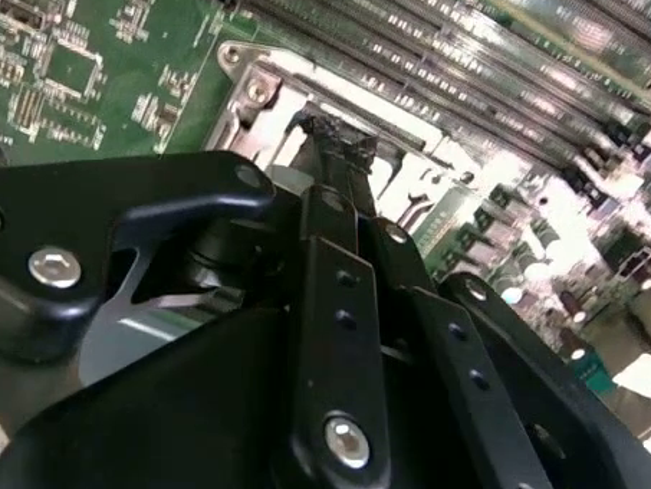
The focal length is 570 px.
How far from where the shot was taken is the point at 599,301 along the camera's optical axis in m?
0.247

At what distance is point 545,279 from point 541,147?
63mm

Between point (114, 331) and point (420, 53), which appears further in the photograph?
point (114, 331)

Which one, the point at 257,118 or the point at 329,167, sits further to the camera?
the point at 257,118

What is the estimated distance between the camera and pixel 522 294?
0.242 metres

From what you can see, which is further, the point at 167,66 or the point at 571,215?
the point at 571,215

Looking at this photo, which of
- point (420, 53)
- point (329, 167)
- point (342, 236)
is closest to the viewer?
point (342, 236)

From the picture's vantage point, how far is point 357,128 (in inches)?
7.51

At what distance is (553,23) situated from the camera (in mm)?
177

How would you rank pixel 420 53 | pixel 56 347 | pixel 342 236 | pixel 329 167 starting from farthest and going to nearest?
pixel 420 53, pixel 329 167, pixel 342 236, pixel 56 347

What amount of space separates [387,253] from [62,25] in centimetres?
13.1

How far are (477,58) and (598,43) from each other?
0.039 metres

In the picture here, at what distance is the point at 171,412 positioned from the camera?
6.6cm

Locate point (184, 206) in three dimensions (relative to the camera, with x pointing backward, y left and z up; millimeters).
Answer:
(-96, 24, 7)

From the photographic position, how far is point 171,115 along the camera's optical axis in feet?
0.620

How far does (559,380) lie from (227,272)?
0.202 ft

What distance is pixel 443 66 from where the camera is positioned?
18.2 cm

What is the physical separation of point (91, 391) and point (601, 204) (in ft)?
0.590

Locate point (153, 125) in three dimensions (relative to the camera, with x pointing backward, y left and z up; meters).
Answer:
(-0.192, 0.060, 0.041)

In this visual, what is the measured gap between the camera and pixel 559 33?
7.06 inches

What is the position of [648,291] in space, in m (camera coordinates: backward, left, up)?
(-0.241, -0.131, -0.019)

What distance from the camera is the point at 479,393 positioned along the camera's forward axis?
0.271 feet
